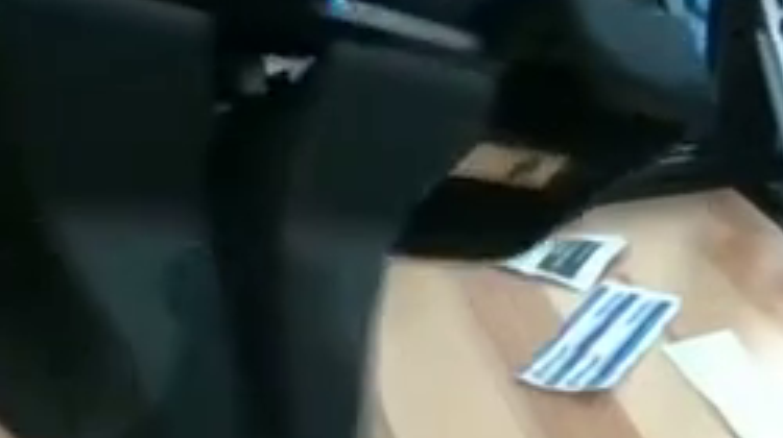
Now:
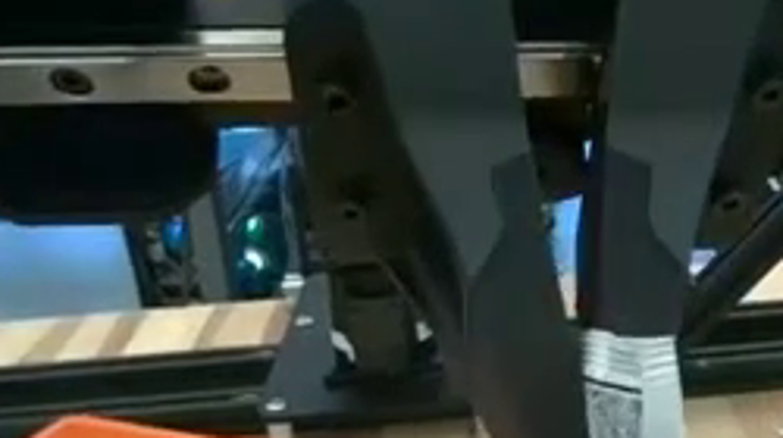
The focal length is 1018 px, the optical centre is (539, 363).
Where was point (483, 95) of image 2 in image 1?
moved
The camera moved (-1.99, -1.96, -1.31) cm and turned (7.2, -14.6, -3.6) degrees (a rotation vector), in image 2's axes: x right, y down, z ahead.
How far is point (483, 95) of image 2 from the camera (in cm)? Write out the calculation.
Match in image 1: it moved, so can't triangulate
Estimated depth ≈ 13.9 cm
